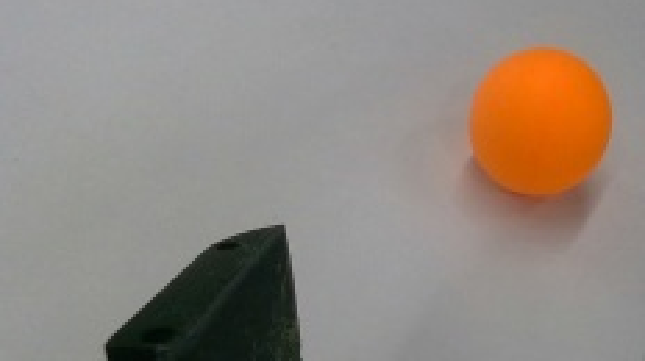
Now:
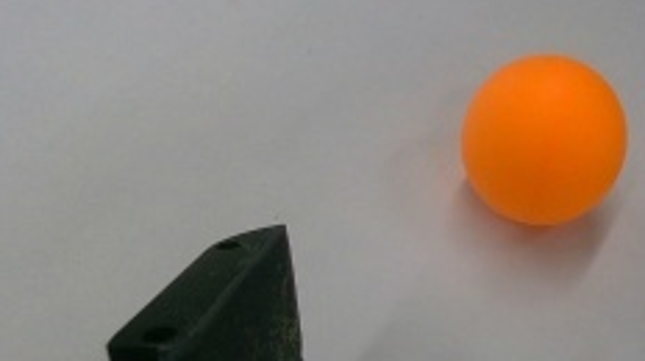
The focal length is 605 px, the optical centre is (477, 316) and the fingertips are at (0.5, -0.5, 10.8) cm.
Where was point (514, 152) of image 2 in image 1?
[514, 130]
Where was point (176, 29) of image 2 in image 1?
[202, 29]
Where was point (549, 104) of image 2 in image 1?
[545, 91]
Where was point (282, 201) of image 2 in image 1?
[297, 184]
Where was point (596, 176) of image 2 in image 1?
[585, 153]
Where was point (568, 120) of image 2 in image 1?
[561, 105]
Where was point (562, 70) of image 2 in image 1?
[557, 62]
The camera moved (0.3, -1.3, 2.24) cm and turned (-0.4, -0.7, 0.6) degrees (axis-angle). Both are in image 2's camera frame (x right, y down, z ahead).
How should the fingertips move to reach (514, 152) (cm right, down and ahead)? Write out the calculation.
In image 1: (514, 130)
Lens distortion: small
Without the rotation = (514, 130) rotated by (0.4, 0.7, -0.6) degrees = (520, 125)
Parallax in y = 125 - 152 = -27 px
Pixels from centre = 125 - 316 = -191 px
Depth = (focal length * move down - pixels from centre * move ahead) / parallax = (605 * (-1.3) - (-191) * 2.24) / (-27) = (-786.5 - (-427.84)) / (-27) = -358.66 / (-27) = 13.3 cm
Right of the camera = (x - centre x) * depth / focal length = (514 - 477) * 13.3 / 605 = 0.8 cm
Down from the camera = (y - centre y) * depth / focal length = (152 - 316) * 13.3 / 605 = -3.6 cm
From the fingertips = (right, down, depth) - fingertips = (0.8, -3.6, 13.3) - (0.5, -0.5, 10.8) = (0.3, -3.1, 2.5) cm
Between the fingers? no
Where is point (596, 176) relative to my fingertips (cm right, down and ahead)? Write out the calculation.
In image 1: (585, 153)
Lens distortion: small
Without the rotation = (585, 153) rotated by (0.4, 0.7, -0.6) degrees = (591, 147)
Parallax in y = 147 - 176 = -29 px
Pixels from centre = 147 - 316 = -169 px
Depth = (focal length * move down - pixels from centre * move ahead) / parallax = (605 * (-1.3) - (-169) * 2.24) / (-29) = (-786.5 - (-378.56)) / (-29) = -407.94 / (-29) = 14.1 cm
Right of the camera = (x - centre x) * depth / focal length = (596 - 477) * 14.1 / 605 = 2.8 cm
Down from the camera = (y - centre y) * depth / focal length = (176 - 316) * 14.1 / 605 = -3.3 cm
From the fingertips = (right, down, depth) - fingertips = (2.8, -3.3, 14.1) - (0.5, -0.5, 10.8) = (2.3, -2.8, 3.3) cm
Between the fingers? no
